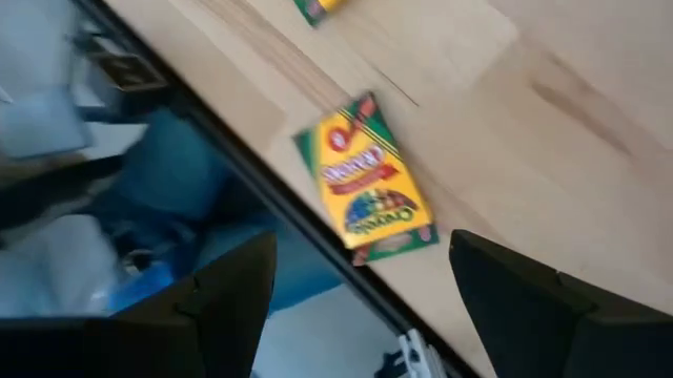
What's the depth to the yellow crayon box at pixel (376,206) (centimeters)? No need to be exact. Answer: Around 25 cm.
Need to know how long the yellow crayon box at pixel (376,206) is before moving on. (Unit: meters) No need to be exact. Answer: Around 0.10 m.
